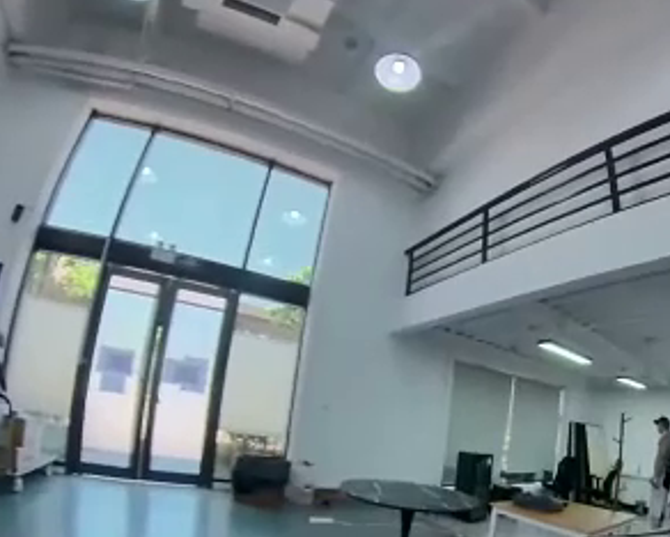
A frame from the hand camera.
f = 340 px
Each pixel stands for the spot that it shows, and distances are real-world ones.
Prompt: Measure how far the spot at pixel 409,258 and the spot at pixel 570,294 are from each other. Reply in plain English.
Response: Straight line: 2.36 metres.

Prompt: What's the distance to the spot at pixel 278,366 from the camera position? Reply in plain English.
Response: That's 4.07 metres.

Prompt: Give me the depth of the spot at pixel 570,294. Reply in plain English.
Response: Looks like 2.86 metres.

Prompt: Estimate depth: the spot at pixel 388,384. Reply in plain English.
Response: The depth is 4.24 metres.

Prompt: Give the range difference of the spot at pixel 409,258 relative to the spot at pixel 620,317. Reply in plain English.
Response: The spot at pixel 409,258 is farther by 2.00 metres.

Prompt: Between the spot at pixel 177,200 and the spot at pixel 388,384, how far is it? Reply in plain English.
Response: Somewhere around 3.47 metres.

Prompt: Please report the distance between the lens and the spot at pixel 177,200. Reply in plain English.
Response: It's 4.31 metres away.

